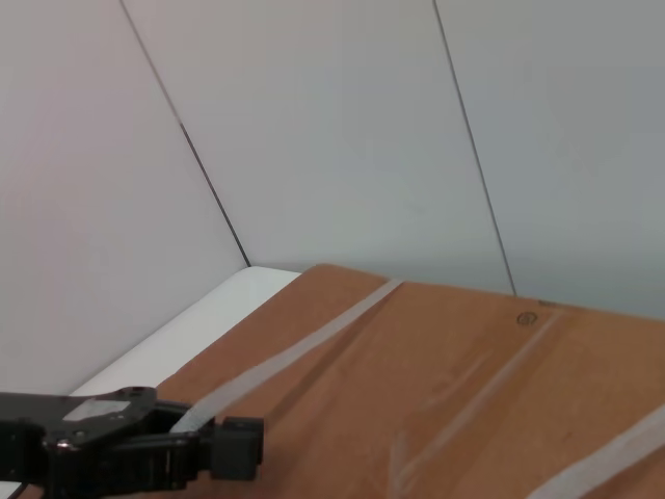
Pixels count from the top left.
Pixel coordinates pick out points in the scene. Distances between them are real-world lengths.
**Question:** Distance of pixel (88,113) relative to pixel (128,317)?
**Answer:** 27.1 centimetres.

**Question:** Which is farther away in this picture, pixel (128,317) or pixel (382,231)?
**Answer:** Pixel (128,317).

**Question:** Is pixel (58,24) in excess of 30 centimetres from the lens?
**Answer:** Yes.

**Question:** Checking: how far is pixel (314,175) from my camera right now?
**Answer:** 77.2 centimetres.

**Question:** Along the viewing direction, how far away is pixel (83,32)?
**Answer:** 79.2 centimetres.

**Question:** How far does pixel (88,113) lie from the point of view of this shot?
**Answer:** 80.3 centimetres.

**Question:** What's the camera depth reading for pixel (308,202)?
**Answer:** 81.1 centimetres.

